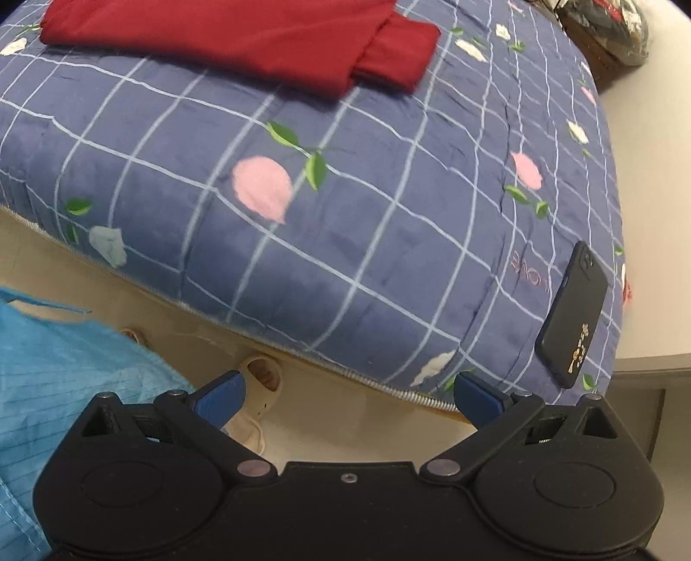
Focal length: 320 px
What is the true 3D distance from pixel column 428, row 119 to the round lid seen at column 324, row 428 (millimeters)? round lid not visible
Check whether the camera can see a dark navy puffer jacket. no
